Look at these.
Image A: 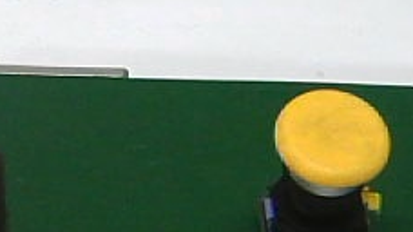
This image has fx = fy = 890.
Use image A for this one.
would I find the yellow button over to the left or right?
Right
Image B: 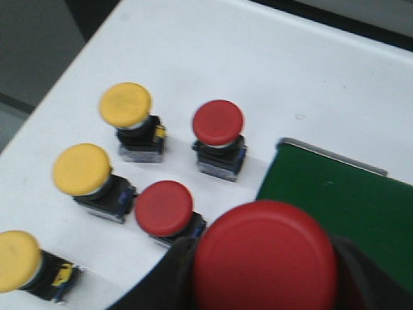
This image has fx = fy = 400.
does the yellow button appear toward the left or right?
Left
